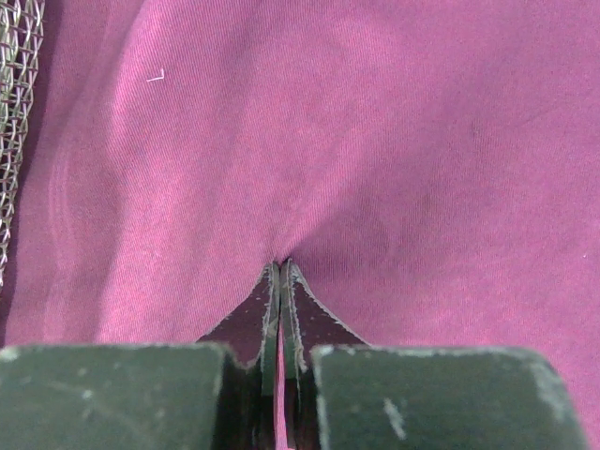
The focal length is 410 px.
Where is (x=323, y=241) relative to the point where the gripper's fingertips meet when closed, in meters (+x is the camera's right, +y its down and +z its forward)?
(0.016, -0.011, 0.002)

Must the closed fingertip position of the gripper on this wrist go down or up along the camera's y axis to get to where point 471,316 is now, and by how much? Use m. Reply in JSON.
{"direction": "down", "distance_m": 0.020}

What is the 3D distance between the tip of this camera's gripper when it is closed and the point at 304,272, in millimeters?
10

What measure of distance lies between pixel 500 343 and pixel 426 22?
0.418 feet

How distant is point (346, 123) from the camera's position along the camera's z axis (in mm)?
143

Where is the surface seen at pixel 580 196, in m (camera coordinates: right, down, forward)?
(0.103, -0.010, 0.151)

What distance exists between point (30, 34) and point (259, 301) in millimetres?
118

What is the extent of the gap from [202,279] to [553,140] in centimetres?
13.7

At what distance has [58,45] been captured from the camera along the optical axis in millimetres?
136

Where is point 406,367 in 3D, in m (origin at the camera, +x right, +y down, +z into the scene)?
(0.009, 0.012, 0.033)

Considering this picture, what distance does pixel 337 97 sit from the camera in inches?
5.57

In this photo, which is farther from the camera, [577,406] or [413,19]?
[577,406]

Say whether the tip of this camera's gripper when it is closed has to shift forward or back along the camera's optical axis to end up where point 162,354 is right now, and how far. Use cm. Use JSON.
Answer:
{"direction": "back", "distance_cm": 11.6}

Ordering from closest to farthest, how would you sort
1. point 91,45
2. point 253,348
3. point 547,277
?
1. point 253,348
2. point 91,45
3. point 547,277

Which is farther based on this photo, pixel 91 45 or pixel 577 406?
pixel 577 406

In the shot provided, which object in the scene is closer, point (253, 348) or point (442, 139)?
point (253, 348)

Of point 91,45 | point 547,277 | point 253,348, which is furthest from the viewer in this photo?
point 547,277

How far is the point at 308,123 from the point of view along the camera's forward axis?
0.14 meters

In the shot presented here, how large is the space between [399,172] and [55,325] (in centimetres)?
14.6

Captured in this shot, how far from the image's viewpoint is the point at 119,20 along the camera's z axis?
134mm

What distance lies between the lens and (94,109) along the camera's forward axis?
0.14 meters

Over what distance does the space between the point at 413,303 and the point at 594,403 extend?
0.283ft

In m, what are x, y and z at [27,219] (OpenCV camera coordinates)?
(-0.103, -0.002, 0.148)

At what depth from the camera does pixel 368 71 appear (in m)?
0.14

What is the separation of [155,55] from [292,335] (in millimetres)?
107

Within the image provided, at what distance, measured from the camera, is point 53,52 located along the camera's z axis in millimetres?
136

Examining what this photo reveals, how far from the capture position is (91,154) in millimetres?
143
